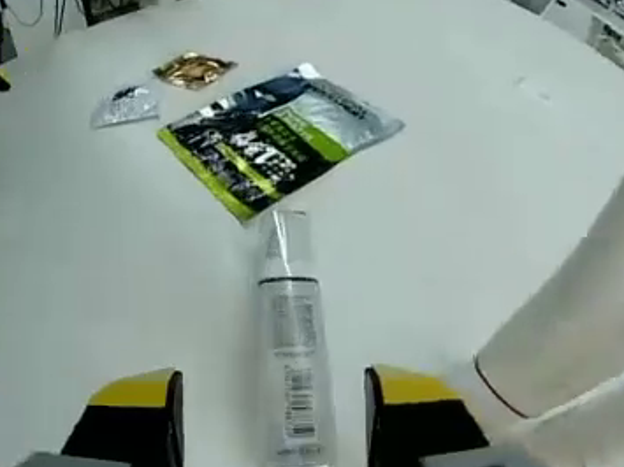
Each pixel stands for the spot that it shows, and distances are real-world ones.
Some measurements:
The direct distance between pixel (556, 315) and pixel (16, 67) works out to 0.551 meters.
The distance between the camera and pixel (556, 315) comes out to 0.094 meters.
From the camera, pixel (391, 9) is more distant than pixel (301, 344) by 0.350 meters.
